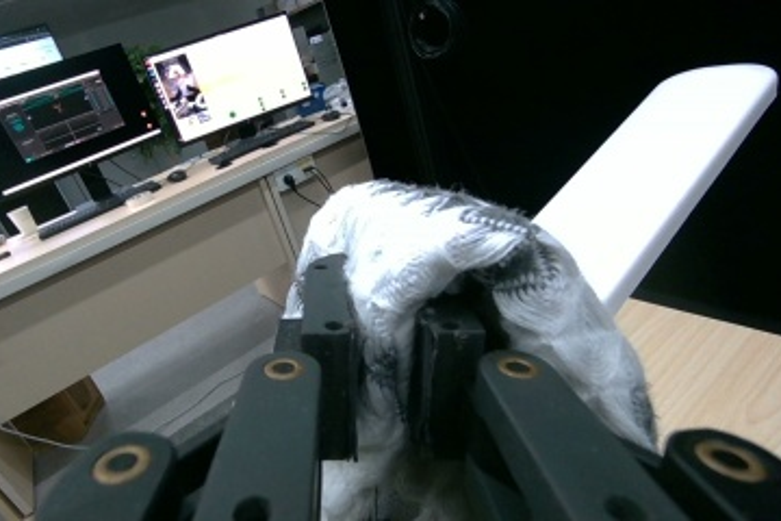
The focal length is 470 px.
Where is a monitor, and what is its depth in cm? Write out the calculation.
Pixel: (226, 79)
Endpoints: (161, 101), (299, 55)
Size in the image = √((299 − 161)² + (101 − 55)²) = 145 px
Physical size ≈ 59.2 cm
Depth = focal length × physical size / size in the image = 470 × 59.2 / 145 = 191.9 cm
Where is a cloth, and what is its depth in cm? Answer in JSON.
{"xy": [402, 261], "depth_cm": 8.3}
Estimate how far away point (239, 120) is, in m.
1.956
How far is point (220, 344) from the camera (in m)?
2.151
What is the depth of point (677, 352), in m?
0.490
